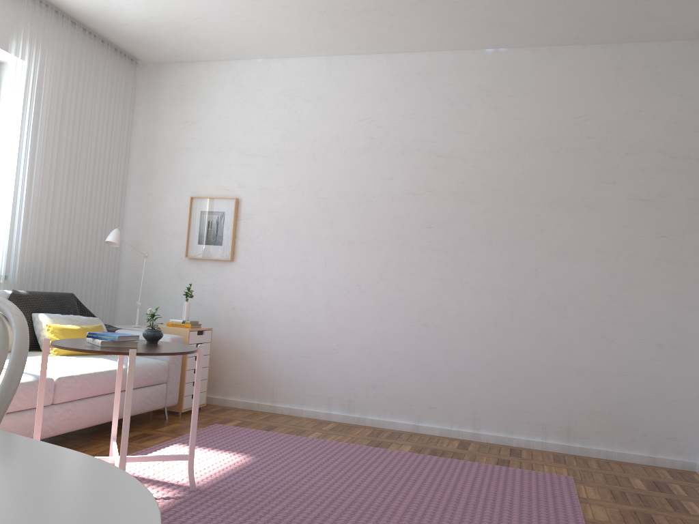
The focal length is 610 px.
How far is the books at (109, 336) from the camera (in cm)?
265.6
